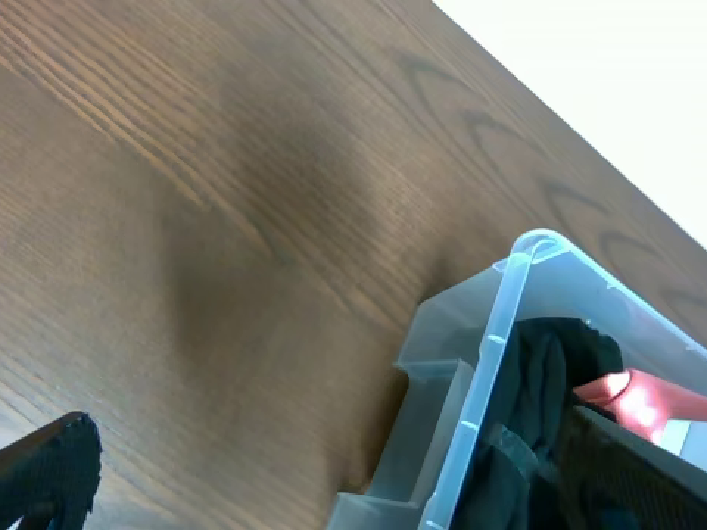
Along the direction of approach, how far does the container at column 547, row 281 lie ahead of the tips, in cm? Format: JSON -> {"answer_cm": 22.4}
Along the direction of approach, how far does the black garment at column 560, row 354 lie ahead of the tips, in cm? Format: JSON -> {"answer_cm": 18.8}
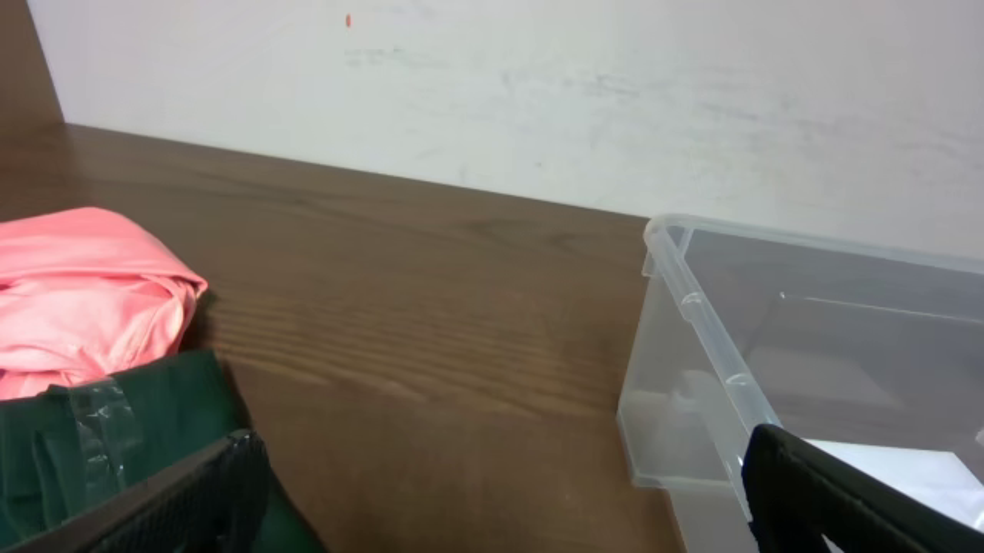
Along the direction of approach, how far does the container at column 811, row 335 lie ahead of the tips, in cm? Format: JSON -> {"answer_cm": 20.4}
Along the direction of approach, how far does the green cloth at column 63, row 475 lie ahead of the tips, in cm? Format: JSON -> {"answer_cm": 6.7}
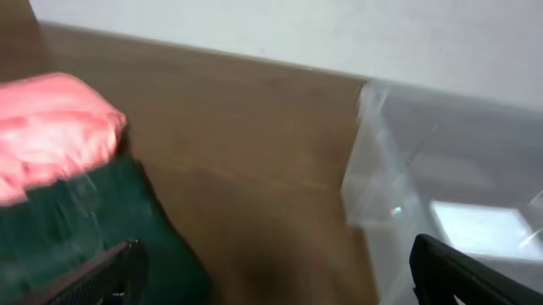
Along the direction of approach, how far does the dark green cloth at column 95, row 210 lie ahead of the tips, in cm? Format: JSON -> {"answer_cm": 11.7}
